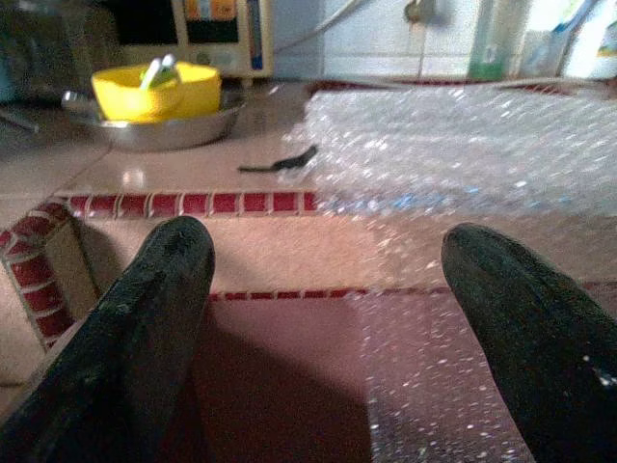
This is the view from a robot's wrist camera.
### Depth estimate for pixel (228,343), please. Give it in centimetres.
Close to 35.2 cm.

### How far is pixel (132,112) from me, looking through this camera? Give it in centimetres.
31.0 cm.

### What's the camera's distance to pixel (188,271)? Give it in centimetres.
The camera is 8.2 cm from pixel (188,271).

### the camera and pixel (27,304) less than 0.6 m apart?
Yes.

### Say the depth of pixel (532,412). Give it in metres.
That's 0.071 m.

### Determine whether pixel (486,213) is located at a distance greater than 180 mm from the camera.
Yes.

